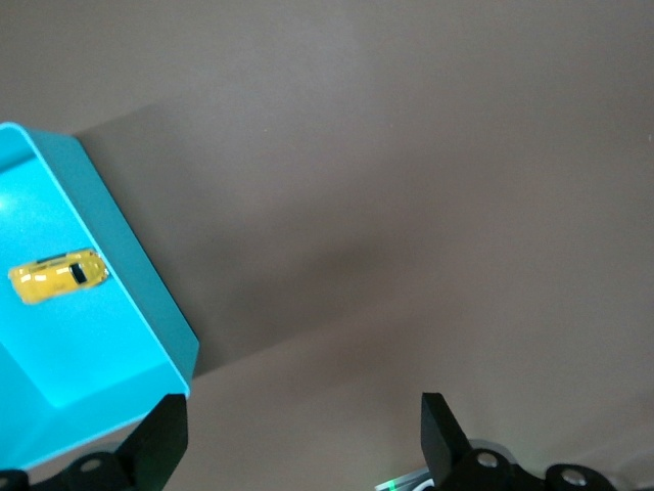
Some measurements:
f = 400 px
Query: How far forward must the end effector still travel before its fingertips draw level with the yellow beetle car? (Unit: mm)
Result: Looks like 290 mm.
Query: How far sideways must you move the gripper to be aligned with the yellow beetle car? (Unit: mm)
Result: 318 mm left or so.
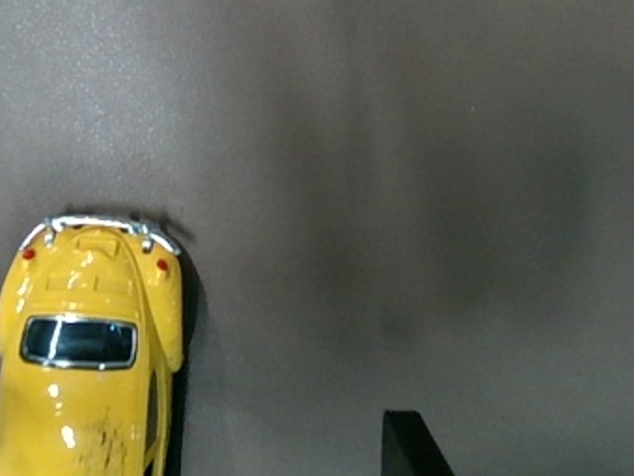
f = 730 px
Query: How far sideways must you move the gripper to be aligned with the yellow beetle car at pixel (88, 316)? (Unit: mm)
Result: 18 mm left or so.
